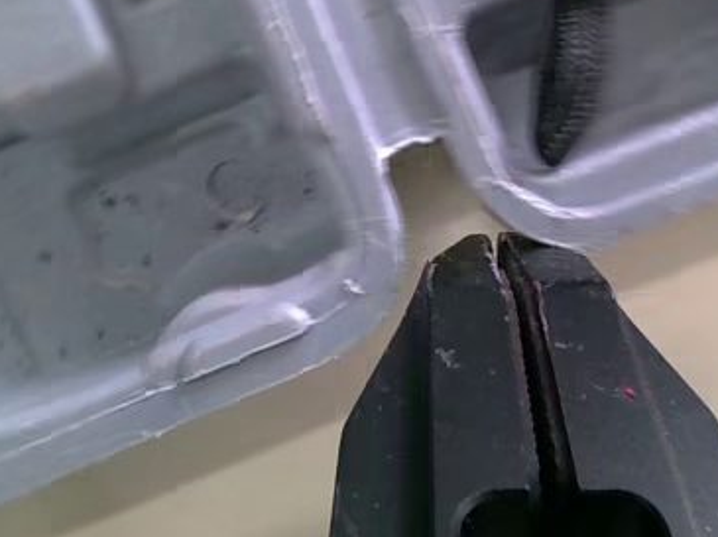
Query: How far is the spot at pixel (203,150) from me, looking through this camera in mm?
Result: Approx. 104 mm.
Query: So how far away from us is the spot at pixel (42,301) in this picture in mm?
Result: Approx. 107 mm.
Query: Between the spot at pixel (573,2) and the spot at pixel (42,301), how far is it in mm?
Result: Approx. 81 mm.
